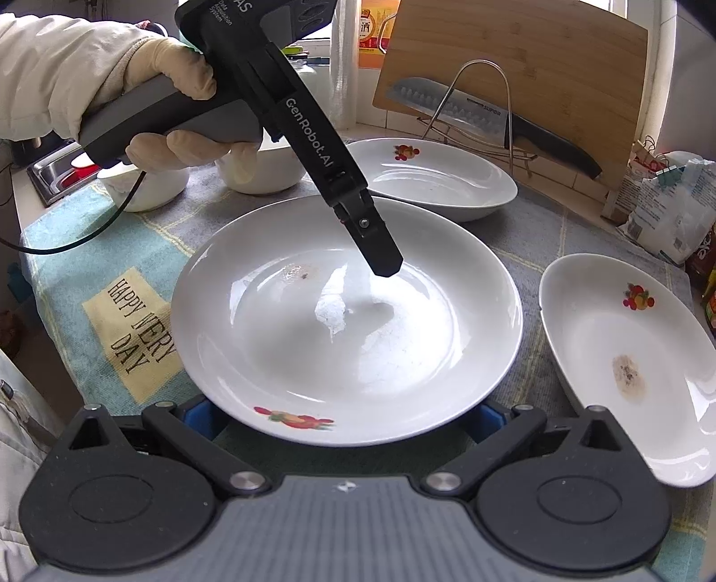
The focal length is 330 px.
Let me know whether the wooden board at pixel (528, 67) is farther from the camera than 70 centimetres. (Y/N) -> N
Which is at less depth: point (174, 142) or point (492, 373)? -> point (492, 373)
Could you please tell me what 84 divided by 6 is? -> 84 divided by 6 is 14.
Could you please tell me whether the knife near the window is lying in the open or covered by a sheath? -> The knife's blade is uncovered, with no sheath on it.
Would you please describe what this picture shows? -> A gripper is holding a white plate over a cloth-covered kitchen surface, with other dishes, a knife and a wooden board nearby, while a gloved hand holds another gripper device above it.
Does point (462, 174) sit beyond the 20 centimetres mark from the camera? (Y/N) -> Y
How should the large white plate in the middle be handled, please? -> Gently and level, by the rim.
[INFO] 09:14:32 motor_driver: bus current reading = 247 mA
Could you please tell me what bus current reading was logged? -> The logged bus current reading was 247 mA.
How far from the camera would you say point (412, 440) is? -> 13.2 centimetres
